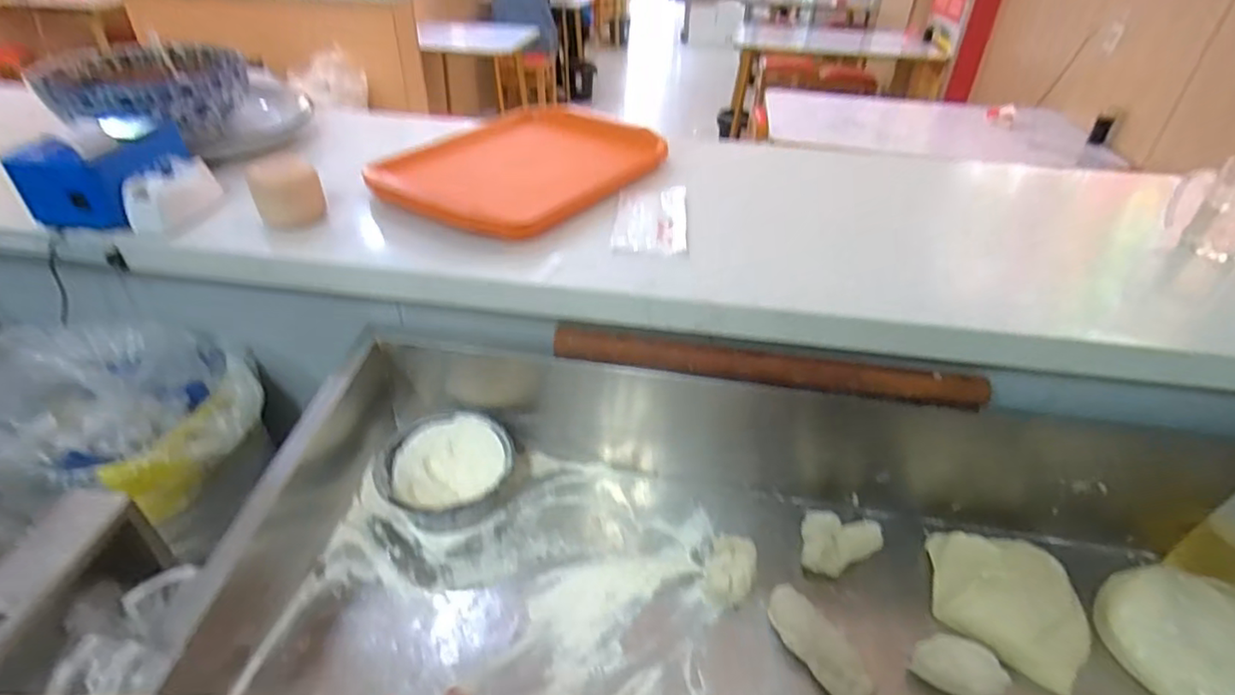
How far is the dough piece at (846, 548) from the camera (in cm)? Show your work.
Opposite edges: (801, 543), (883, 543)
Physical size ≈ 9.8 cm
Apparent size = 883 - 801 = 82 px
Focal length ≈ 630 px
Depth = focal length × physical size / apparent size = 630 × 9.8 / 82 = 75.3 cm
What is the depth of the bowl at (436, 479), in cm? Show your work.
Opposite edges: (373, 472), (511, 472)
Physical size ≈ 17.4 cm
Apparent size = 511 - 373 = 138 px
Depth = focal length × physical size / apparent size = 630 × 17.4 / 138 = 79.4 cm
